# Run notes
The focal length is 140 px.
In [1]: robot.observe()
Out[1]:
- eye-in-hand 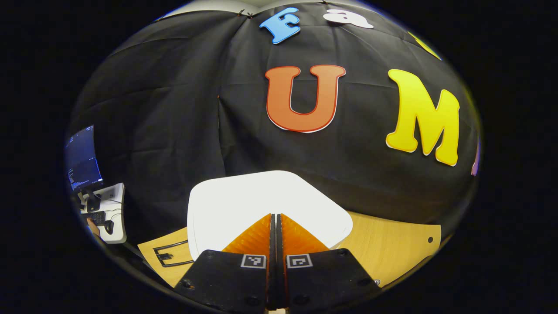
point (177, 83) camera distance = 433 millimeters
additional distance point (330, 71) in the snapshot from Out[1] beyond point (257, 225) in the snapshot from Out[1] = 226 millimeters
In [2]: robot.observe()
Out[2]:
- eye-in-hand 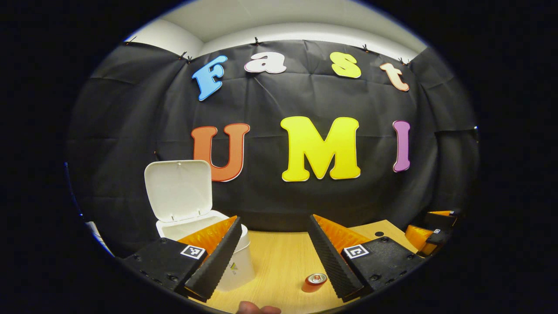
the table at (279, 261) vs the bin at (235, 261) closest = the bin
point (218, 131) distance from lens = 598 millimeters
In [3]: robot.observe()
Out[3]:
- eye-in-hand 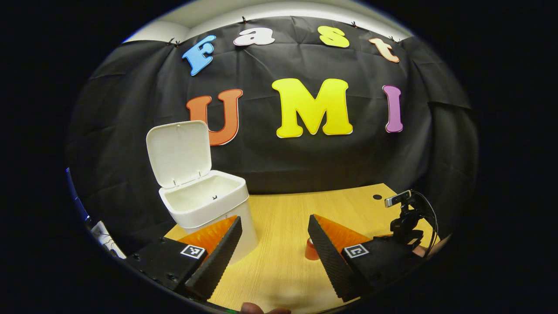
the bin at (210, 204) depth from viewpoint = 231 millimeters
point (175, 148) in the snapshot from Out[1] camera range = 547 millimeters
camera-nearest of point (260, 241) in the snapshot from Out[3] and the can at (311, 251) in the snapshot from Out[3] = the can at (311, 251) in the snapshot from Out[3]
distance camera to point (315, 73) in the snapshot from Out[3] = 507 millimeters
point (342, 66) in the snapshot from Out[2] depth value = 564 millimeters
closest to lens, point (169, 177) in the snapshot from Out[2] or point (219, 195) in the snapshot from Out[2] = point (169, 177) in the snapshot from Out[2]
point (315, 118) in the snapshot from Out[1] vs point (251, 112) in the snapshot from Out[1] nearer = point (315, 118) in the snapshot from Out[1]
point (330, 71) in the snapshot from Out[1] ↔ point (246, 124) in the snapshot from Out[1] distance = 412 millimeters
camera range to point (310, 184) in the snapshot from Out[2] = 565 millimeters
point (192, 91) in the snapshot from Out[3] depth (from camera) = 555 millimeters
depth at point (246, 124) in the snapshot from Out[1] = 568 millimeters
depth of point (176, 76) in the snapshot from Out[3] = 511 millimeters
